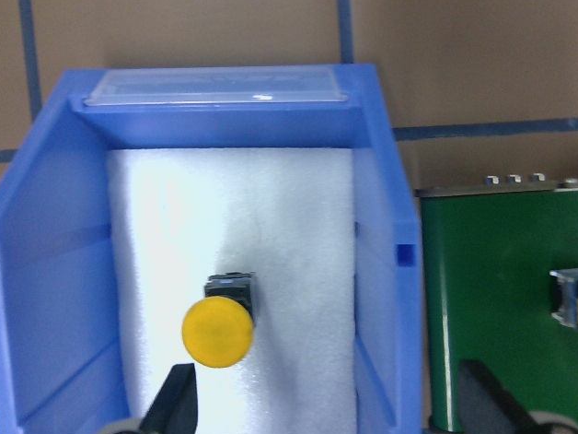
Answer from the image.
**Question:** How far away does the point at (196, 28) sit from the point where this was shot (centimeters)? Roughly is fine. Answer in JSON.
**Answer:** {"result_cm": 31}

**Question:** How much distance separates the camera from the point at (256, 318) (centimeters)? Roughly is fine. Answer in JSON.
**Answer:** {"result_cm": 30}

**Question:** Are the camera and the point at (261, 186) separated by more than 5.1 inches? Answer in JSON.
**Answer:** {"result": true}

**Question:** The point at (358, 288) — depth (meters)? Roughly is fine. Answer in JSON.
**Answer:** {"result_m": 0.28}

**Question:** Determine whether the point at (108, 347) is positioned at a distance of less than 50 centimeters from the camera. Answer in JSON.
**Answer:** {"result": true}

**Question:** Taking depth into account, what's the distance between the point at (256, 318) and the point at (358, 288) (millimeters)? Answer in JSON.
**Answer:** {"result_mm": 73}

